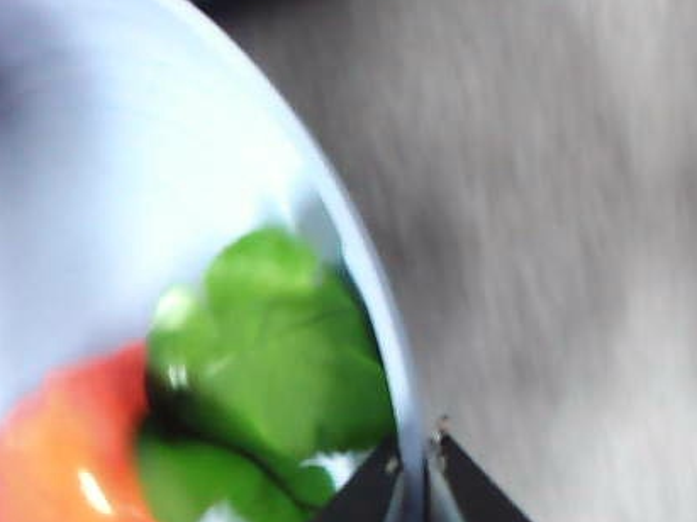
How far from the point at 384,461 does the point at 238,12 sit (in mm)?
156

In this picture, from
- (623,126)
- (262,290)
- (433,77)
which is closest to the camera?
(262,290)

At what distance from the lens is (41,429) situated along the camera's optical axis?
0.153 m

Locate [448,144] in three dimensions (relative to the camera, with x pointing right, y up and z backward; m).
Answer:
(0.026, 0.030, -0.196)

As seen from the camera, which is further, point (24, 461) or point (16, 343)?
point (16, 343)

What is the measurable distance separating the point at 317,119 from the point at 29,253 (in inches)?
3.21

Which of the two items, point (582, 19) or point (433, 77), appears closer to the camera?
point (582, 19)

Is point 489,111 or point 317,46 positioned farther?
point 317,46

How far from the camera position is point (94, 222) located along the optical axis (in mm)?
188

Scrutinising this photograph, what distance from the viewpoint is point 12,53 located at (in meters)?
0.180

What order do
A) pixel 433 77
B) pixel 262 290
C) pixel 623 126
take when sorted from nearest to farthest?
1. pixel 262 290
2. pixel 623 126
3. pixel 433 77

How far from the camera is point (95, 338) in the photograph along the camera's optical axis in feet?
0.629

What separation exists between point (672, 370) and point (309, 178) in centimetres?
9.3

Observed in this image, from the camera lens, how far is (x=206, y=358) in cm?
14.6

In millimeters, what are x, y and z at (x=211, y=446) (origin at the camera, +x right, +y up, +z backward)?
(-26, -36, -147)

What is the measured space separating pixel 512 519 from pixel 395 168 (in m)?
0.123

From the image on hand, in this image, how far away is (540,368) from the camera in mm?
185

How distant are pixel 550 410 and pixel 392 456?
80 millimetres

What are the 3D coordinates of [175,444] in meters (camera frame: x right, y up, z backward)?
(-0.033, -0.036, -0.150)

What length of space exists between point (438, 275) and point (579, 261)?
37mm

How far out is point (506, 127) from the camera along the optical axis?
0.614 feet

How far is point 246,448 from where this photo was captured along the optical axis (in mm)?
143

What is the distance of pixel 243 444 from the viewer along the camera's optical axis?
0.468ft
